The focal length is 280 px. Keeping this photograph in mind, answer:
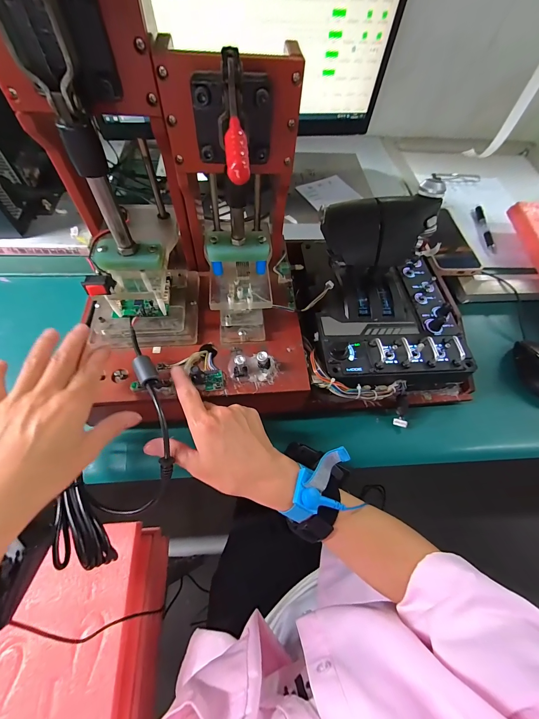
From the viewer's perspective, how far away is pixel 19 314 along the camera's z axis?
1.411 ft

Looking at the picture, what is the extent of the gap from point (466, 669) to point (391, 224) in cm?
39.6

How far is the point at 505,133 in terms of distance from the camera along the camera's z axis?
33.6 cm

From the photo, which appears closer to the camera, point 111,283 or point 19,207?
point 111,283

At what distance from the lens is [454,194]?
624mm

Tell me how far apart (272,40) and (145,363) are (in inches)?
21.60

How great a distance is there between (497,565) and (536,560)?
13.1cm

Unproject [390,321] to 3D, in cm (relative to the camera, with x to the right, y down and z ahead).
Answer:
(15.3, -4.8, 36.0)

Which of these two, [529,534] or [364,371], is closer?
[364,371]

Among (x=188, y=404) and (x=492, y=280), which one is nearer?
(x=188, y=404)

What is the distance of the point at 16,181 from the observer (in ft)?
1.474

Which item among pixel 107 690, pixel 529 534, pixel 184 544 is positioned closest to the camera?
pixel 107 690

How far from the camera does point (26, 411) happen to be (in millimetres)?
193

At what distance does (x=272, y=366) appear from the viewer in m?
0.305

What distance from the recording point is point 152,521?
85.6cm

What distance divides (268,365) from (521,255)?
54.9 cm

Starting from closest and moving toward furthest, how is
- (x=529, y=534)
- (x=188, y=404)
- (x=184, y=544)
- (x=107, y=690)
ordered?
1. (x=188, y=404)
2. (x=107, y=690)
3. (x=184, y=544)
4. (x=529, y=534)

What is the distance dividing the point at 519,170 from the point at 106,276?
0.987 metres

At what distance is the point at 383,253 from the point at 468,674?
1.233ft

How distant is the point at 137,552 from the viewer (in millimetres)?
399

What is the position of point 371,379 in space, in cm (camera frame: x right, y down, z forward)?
(11.9, 2.3, 33.3)

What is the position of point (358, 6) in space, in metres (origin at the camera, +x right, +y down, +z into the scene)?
(0.133, -0.527, 0.426)

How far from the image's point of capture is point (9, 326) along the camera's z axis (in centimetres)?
41.9
